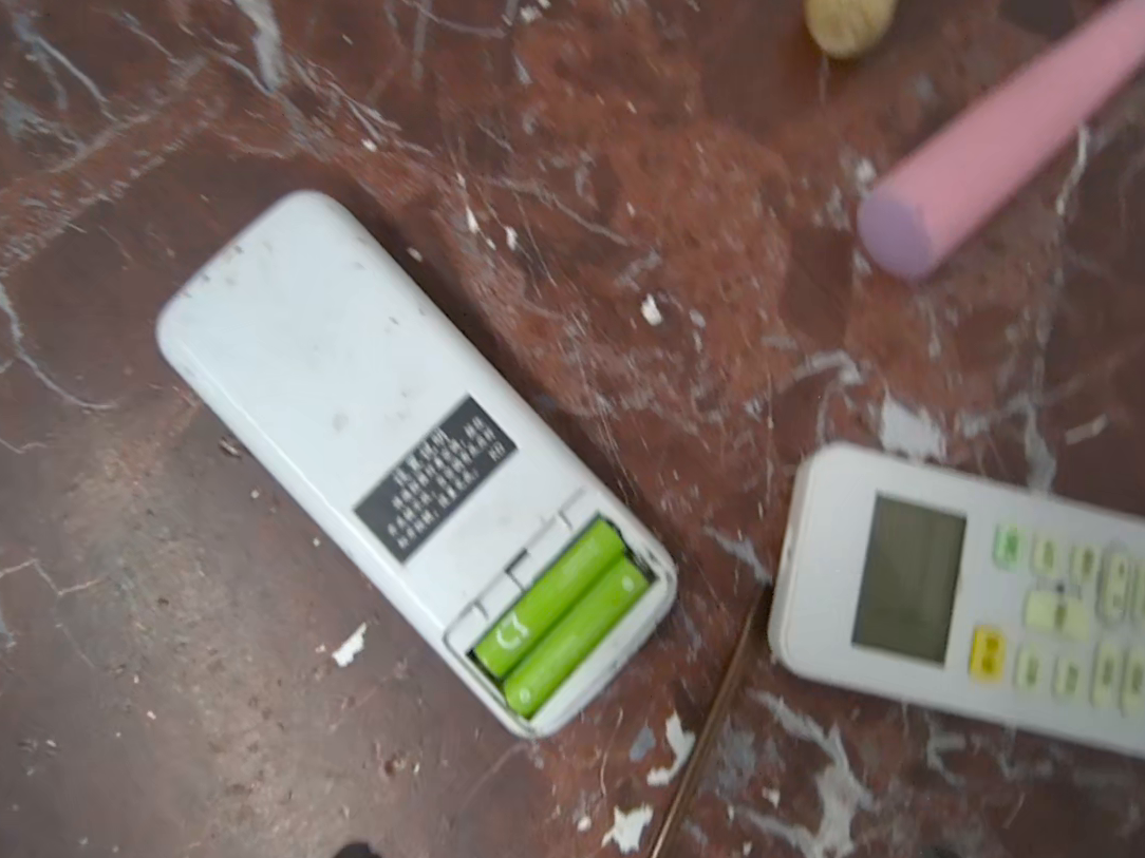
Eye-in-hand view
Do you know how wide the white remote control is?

around 0.053 m

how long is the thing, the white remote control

around 0.133 m

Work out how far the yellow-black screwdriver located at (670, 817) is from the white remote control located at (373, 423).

around 0.115 m

